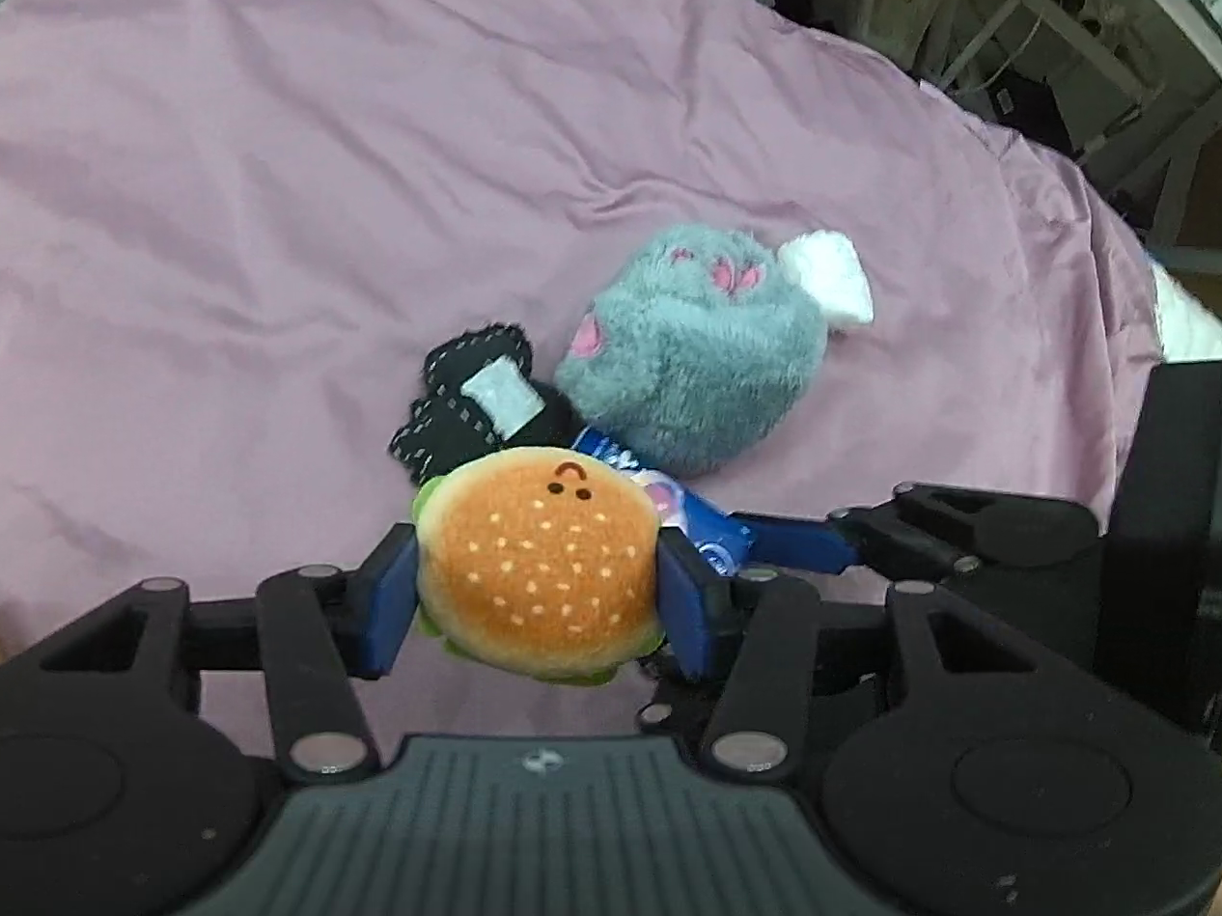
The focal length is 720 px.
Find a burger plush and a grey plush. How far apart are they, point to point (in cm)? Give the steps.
Burger plush: pixel (534, 539), depth: about 13.3 cm
Grey plush: pixel (700, 347), depth: about 22.8 cm
Gap in the image plane: about 6.5 cm
Depth gap = 22.8 - 13.3 = 9.5 cm
Distance = sqrt(gap in the image plane^2 + depth gap^2) = sqrt(6.5^2 + 9.5^2) = 11.5 cm
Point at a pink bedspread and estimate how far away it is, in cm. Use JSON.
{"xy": [121, 325], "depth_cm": 23.6}
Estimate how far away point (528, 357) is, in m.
0.272
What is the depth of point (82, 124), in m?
0.262
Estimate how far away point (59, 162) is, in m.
0.252
